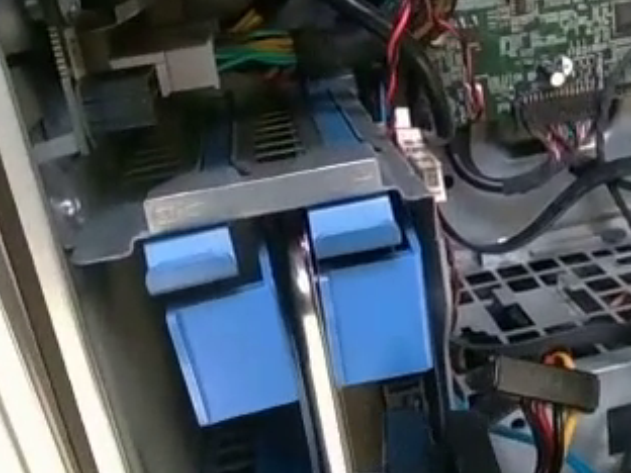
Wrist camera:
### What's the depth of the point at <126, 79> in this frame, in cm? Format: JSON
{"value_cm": 15.6}

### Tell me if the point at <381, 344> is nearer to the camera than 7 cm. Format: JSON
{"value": false}

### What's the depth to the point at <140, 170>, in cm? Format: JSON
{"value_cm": 17.1}

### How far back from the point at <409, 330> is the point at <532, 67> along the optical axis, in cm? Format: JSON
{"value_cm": 12.2}

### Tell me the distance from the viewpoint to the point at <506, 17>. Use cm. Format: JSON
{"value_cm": 27.5}

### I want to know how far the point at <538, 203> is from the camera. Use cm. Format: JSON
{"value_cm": 30.9}

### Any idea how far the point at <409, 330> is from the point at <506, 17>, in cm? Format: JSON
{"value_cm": 15.7}

